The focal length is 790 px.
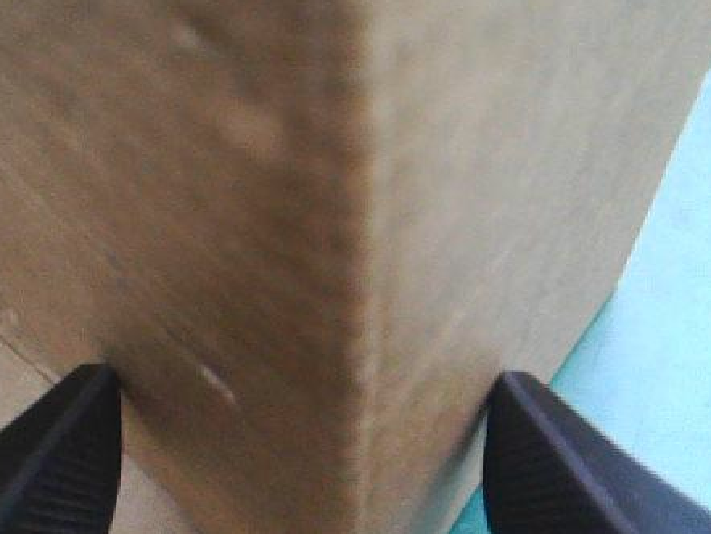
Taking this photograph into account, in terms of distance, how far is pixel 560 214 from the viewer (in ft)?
0.333

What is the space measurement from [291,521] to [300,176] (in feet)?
0.225

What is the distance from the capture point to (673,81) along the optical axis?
4.53 inches

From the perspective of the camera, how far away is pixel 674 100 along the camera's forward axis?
123mm

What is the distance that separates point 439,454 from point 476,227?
0.048m

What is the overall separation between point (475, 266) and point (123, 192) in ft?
0.120

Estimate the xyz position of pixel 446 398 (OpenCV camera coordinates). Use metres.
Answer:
(0.011, 0.016, 0.101)

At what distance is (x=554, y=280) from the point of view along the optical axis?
0.119 meters

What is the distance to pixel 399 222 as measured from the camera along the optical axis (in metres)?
0.061

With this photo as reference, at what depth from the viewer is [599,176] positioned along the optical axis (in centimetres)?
10.7

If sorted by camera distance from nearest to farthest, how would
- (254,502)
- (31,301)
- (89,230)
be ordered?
(89,230) → (254,502) → (31,301)

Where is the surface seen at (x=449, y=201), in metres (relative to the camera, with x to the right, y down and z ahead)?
(0.008, -0.006, 0.068)

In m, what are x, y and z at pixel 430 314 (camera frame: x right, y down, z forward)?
(0.007, 0.005, 0.079)

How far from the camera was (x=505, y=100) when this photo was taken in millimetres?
66

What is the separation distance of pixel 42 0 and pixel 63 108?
0.013 meters

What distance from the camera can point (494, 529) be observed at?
0.120m

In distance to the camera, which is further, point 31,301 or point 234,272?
point 31,301

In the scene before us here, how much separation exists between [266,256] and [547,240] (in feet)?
0.162

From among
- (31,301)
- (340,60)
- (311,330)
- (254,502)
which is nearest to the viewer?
(340,60)

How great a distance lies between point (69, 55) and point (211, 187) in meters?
0.018

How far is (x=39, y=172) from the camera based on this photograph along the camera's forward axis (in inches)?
3.66

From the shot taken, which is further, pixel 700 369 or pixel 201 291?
pixel 700 369

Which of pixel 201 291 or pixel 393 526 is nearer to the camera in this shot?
pixel 201 291
